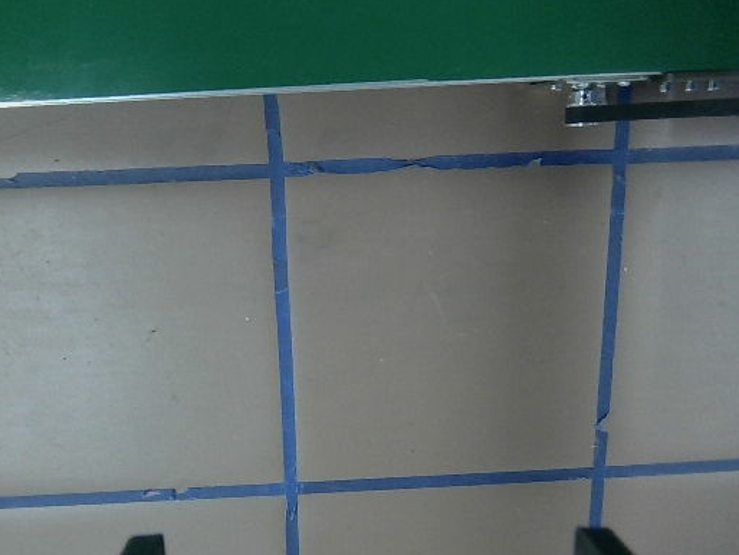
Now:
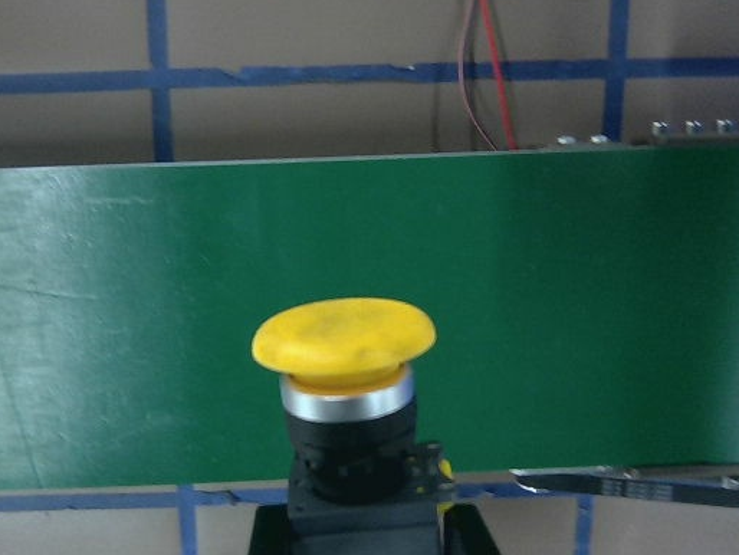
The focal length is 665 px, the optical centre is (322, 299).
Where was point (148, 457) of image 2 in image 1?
[266, 65]
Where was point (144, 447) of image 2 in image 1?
[263, 56]
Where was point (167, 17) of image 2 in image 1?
out of view
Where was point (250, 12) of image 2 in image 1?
out of view
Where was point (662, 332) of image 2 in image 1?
out of view
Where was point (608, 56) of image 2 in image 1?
out of view
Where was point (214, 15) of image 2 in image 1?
out of view
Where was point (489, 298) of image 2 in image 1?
out of view
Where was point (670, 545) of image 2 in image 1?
[690, 213]
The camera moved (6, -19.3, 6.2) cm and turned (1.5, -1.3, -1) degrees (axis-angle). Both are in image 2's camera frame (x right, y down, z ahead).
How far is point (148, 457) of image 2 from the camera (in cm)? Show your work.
Same point in image 1: (266, 65)
Lens distortion: small
With the camera's turn undone = (266, 65) rotated by (-1.5, 1.3, 1) degrees = (285, 84)
Parallax in y = 84 - 457 = -373 px
Pixels from centre = 84 - 299 = -215 px
Depth = (focal length * move down - pixels from centre * move ahead) / parallax = (665 * (-19.3) - (-215) * 6.2) / (-373) = (-12834.5 - (-1333)) / (-373) = -11501.5 / (-373) = 30.8 cm
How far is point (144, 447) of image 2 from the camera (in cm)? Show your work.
Same point in image 1: (263, 56)
Lens distortion: small
With the camera's turn undone = (263, 56) rotated by (-1.5, 1.3, 1) degrees = (283, 75)
Parallax in y = 75 - 447 = -372 px
Pixels from centre = 75 - 299 = -224 px
Depth = (focal length * move down - pixels from centre * move ahead) / parallax = (665 * (-19.3) - (-224) * 6.2) / (-372) = (-12834.5 - (-1388.8)) / (-372) = -11445.7 / (-372) = 30.8 cm
